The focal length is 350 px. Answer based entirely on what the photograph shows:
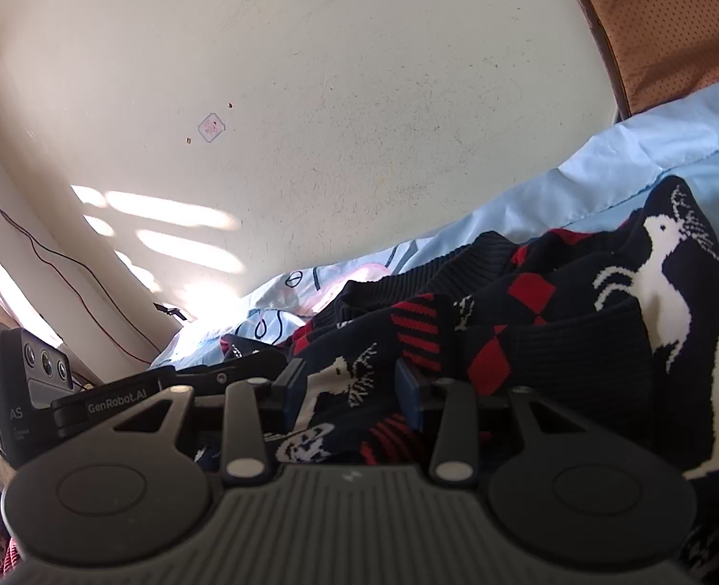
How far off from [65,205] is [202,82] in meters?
0.44

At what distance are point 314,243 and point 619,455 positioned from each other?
32.4 cm

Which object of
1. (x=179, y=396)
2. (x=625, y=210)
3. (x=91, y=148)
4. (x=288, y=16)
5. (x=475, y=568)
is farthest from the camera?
(x=91, y=148)

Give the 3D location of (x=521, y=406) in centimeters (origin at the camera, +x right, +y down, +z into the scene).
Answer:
(4.0, 2.8, 7.6)

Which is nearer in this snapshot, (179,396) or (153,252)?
(179,396)

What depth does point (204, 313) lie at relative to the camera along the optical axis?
494mm

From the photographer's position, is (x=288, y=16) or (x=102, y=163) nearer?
(x=288, y=16)

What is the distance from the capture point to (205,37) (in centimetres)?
22.6

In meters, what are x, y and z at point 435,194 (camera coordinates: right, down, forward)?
(0.064, -0.082, 0.277)

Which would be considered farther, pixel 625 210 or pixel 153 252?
pixel 153 252

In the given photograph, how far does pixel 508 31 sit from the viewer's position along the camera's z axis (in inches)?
6.83

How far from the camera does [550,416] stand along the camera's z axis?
0.07 meters

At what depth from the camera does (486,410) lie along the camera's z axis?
0.261 ft

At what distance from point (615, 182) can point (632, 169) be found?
0.02m

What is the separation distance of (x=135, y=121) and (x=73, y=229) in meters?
0.36

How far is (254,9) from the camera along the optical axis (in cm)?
20.3

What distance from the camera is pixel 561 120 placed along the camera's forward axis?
0.20m

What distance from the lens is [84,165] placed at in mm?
373

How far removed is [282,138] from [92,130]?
0.30 m

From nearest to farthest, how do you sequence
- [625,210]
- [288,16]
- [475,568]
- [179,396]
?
[475,568]
[179,396]
[625,210]
[288,16]

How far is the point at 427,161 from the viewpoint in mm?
261

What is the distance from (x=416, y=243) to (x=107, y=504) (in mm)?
278

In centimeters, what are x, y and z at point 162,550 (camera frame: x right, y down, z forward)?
(-2.9, 3.9, 3.5)
